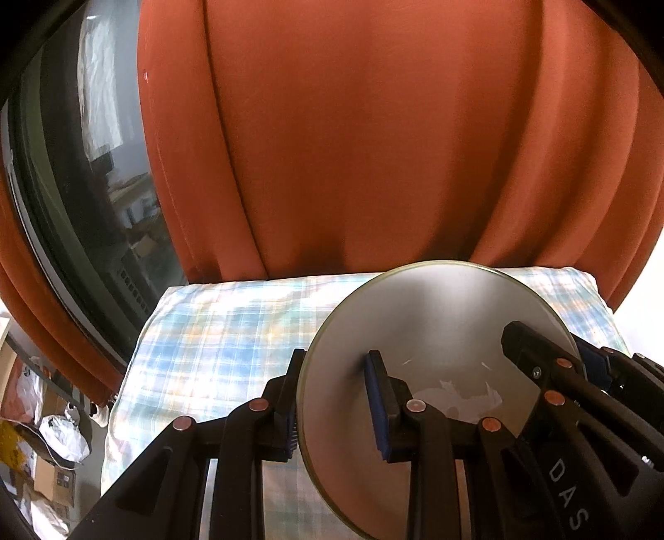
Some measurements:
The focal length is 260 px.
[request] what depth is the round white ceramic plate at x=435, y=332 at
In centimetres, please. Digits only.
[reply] 12.5
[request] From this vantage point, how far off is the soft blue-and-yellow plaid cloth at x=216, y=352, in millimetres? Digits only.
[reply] 369
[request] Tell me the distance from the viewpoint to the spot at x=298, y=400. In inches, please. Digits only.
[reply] 3.2
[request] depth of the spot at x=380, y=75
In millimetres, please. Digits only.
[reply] 235
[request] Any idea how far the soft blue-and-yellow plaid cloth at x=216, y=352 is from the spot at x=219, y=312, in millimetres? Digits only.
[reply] 85
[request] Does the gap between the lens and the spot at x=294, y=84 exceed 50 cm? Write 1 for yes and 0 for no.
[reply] 0
